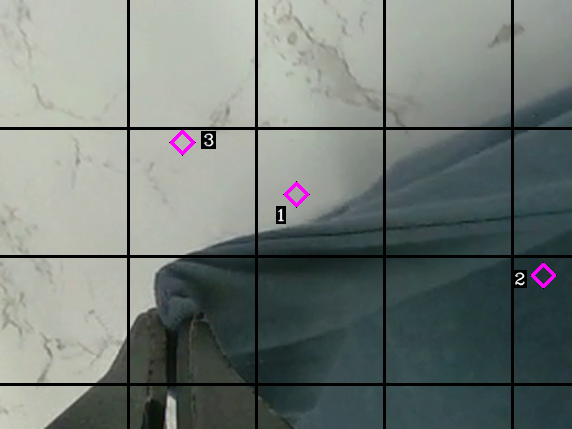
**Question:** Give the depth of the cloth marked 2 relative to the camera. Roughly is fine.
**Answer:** 21 centimeters

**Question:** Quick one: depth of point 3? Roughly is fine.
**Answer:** 31 centimeters

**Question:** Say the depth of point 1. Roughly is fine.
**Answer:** 29 centimeters

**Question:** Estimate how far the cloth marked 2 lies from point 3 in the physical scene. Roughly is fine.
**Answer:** 16 centimeters

